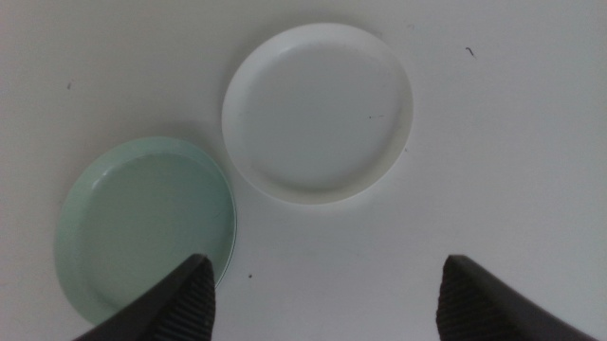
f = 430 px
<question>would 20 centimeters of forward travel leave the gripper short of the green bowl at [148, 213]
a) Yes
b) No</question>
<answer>a)</answer>
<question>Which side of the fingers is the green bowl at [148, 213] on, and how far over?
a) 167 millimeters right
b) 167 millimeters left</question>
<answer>b)</answer>
